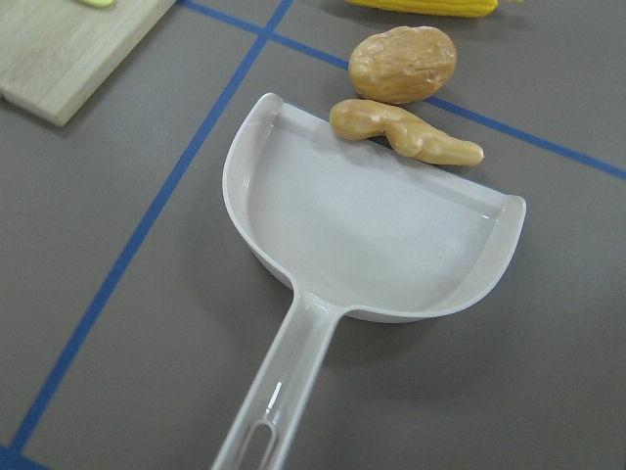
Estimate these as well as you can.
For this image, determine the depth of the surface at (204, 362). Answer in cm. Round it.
about 32 centimetres

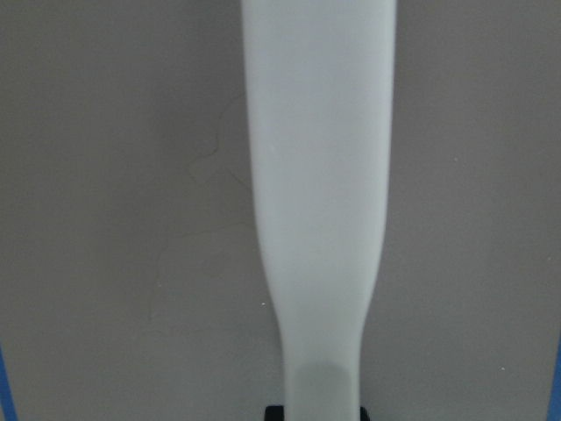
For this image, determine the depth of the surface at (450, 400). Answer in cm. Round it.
about 29 centimetres

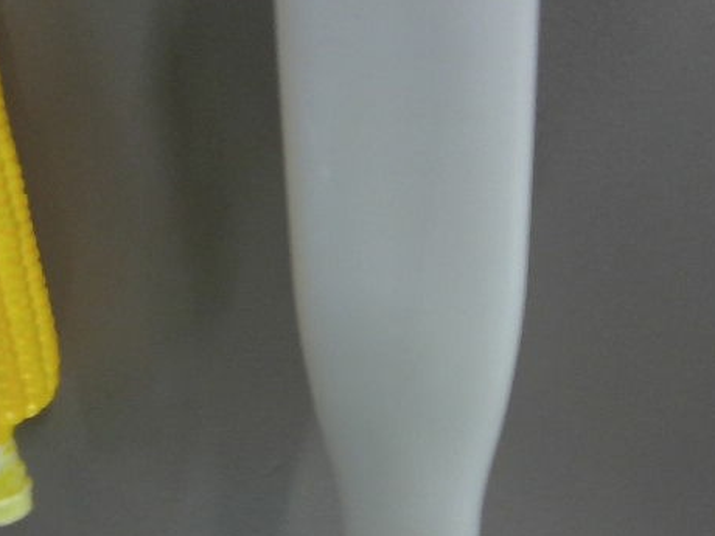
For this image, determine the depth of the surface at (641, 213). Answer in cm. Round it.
about 21 centimetres

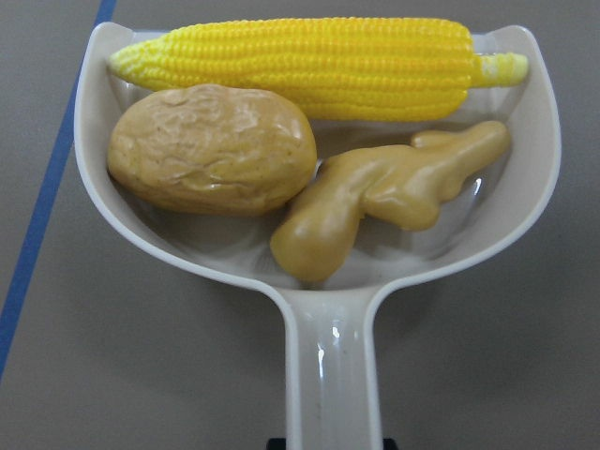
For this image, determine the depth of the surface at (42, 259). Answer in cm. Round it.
about 24 centimetres

